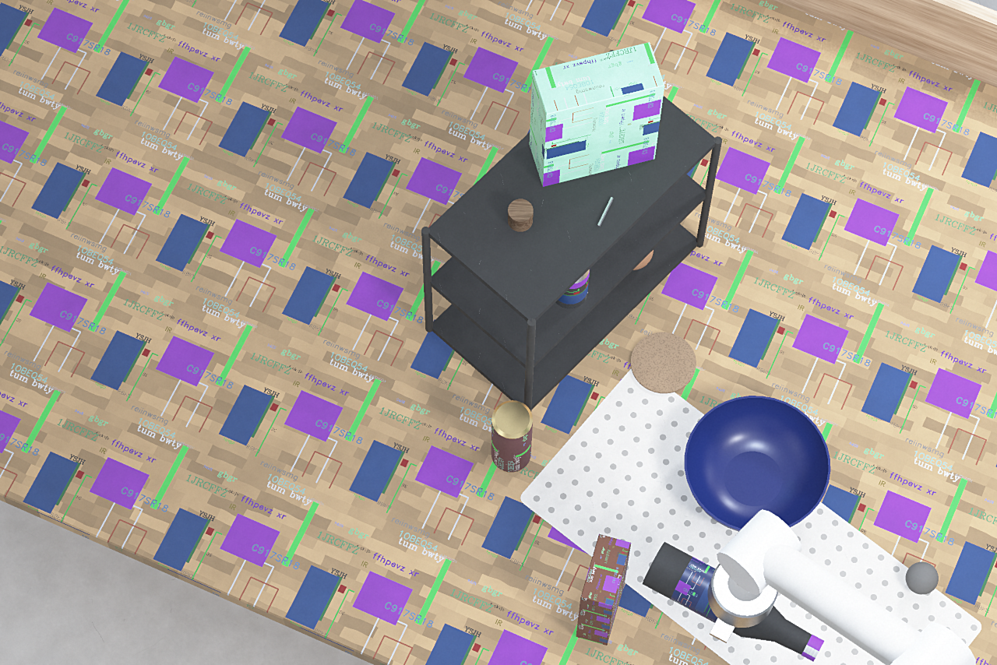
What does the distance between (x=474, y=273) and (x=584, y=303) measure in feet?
0.681

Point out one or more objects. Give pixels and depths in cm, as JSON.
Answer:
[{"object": "box", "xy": [603, 589], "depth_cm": 340.3}, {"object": "bottle", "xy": [692, 594], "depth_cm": 337.5}]

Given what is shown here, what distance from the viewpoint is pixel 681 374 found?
3697 millimetres

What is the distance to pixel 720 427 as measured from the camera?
11.954 ft

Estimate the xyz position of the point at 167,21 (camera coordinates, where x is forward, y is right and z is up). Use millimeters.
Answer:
(3909, -472, 444)

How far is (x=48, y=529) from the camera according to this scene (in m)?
4.519

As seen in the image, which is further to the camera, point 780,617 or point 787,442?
point 787,442

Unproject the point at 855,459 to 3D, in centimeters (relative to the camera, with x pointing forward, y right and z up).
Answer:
(365.6, 47.7, -16.9)

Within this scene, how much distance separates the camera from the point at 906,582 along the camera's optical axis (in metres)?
3.567

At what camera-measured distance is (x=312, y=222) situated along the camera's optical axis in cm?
378.7

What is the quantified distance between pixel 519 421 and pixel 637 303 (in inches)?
11.96

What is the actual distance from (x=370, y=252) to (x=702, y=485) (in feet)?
1.855

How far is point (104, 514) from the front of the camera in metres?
3.616

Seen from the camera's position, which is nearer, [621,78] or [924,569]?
[621,78]

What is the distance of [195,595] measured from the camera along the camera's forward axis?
14.687 ft

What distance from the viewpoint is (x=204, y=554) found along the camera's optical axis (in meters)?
3.596

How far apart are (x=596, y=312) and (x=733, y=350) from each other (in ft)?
0.633

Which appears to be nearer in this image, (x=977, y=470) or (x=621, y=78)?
(x=621, y=78)
